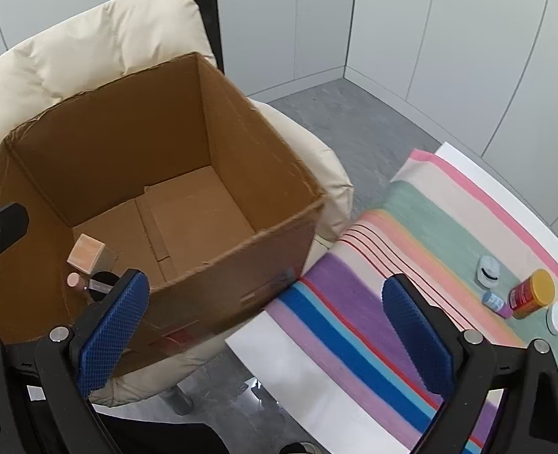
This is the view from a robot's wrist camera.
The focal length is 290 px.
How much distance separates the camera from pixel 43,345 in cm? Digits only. 6
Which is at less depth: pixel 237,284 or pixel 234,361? pixel 237,284
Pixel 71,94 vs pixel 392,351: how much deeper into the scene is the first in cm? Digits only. 8
